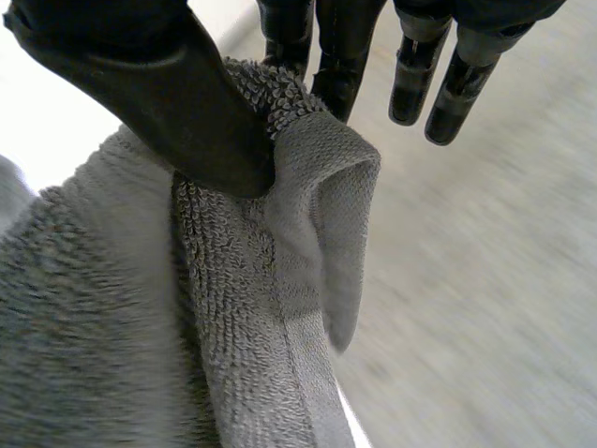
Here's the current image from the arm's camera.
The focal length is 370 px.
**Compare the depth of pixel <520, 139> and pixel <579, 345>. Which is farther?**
Pixel <520, 139>

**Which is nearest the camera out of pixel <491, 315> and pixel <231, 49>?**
Pixel <491, 315>

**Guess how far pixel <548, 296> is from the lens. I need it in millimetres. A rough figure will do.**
508 millimeters

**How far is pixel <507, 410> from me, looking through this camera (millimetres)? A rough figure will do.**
504 millimeters

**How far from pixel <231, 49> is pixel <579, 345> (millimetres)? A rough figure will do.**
880 millimeters

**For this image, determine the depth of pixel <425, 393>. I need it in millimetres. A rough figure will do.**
553 millimeters

